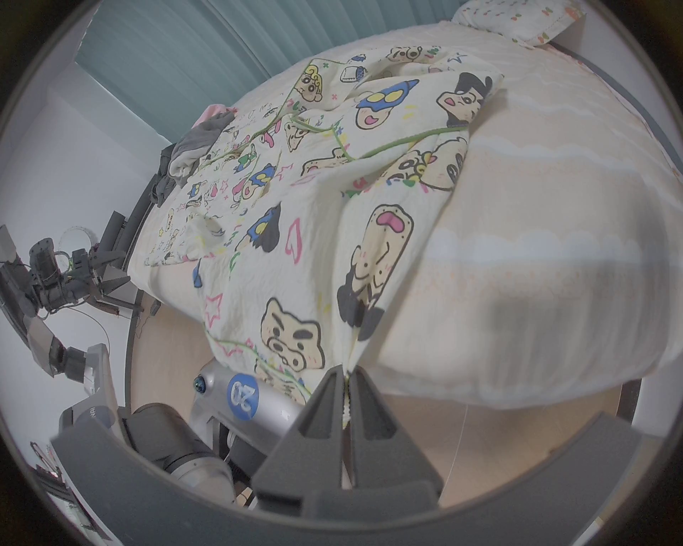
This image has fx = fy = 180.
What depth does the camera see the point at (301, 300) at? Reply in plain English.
Seen from the camera, the point at (301, 300) lies at a depth of 90 mm.

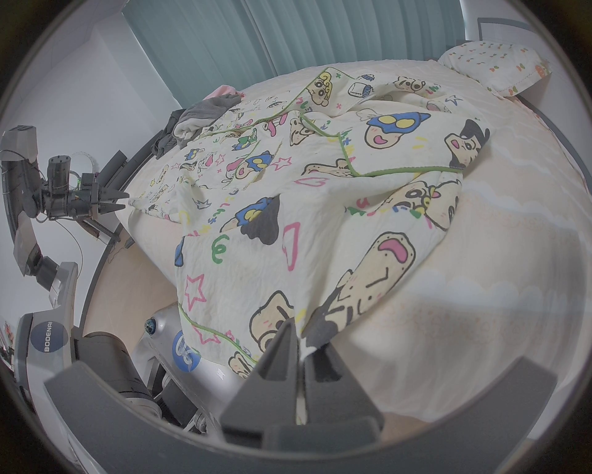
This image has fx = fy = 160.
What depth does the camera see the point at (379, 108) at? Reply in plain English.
Seen from the camera, the point at (379, 108) lies at a depth of 156 mm.

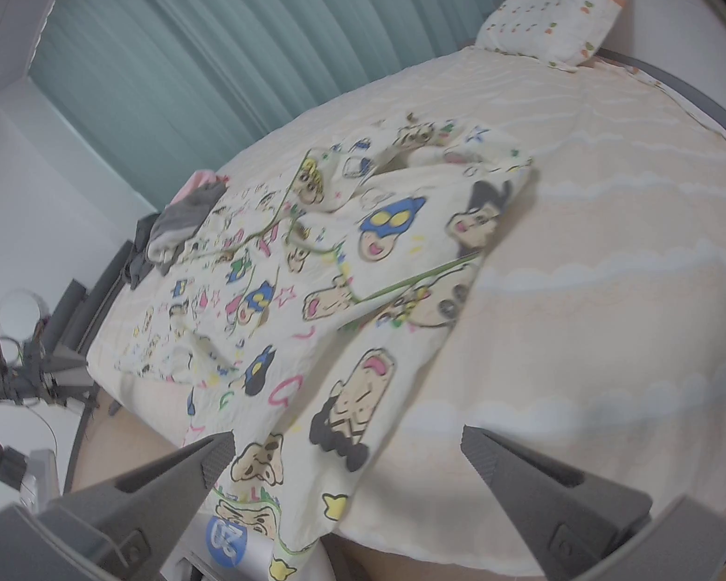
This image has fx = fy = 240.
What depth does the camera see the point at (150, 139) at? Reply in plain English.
Seen from the camera, the point at (150, 139) lies at a depth of 1398 mm.

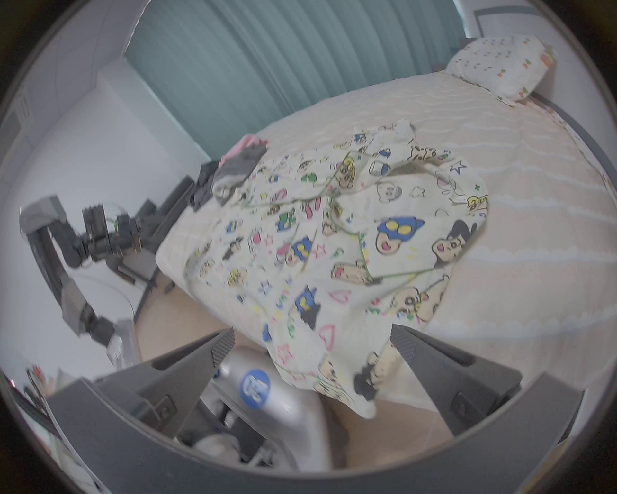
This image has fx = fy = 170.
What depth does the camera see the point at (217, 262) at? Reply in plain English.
Seen from the camera, the point at (217, 262) lies at a depth of 359 mm.

